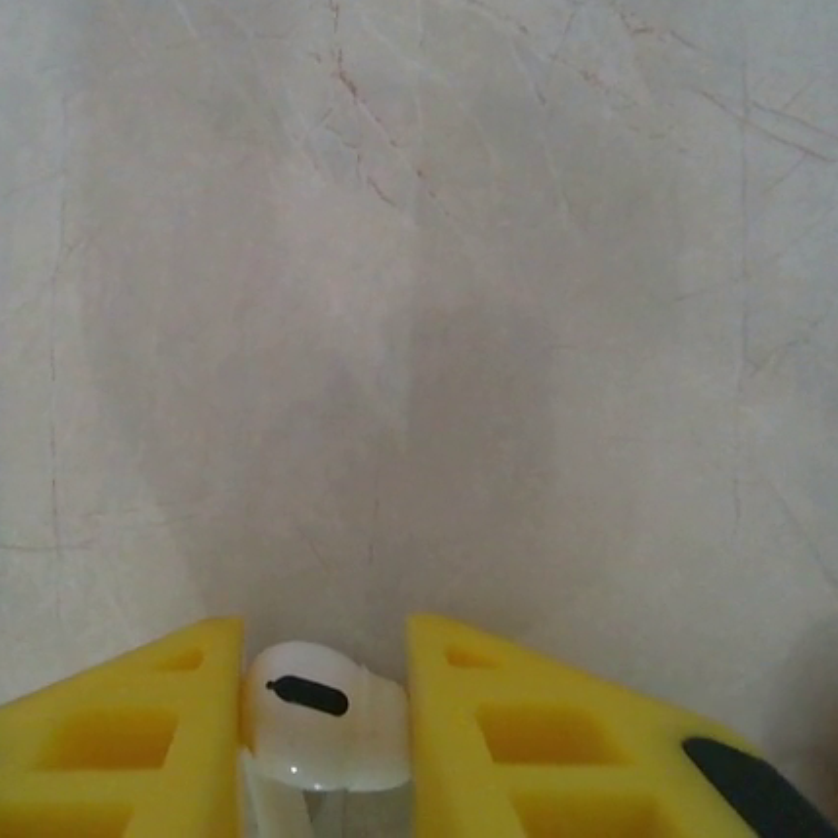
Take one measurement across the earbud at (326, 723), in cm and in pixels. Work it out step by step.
Real size ≈ 1.6 cm
Opposite edges: (326, 647), (326, 790)
Size in the image = 790 − 647 = 143 px
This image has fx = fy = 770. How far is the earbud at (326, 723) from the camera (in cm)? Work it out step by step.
Distance = focal length × real size ÷ size in the image = 770 × 1.6 ÷ 143 = 8.6 cm
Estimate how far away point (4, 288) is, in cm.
10.3
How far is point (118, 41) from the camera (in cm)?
10.2
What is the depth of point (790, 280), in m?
0.089
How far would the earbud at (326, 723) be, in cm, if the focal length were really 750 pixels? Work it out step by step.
Distance = focal length × real size ÷ size in the image = 750 × 1.6 ÷ 143 = 8.4 cm
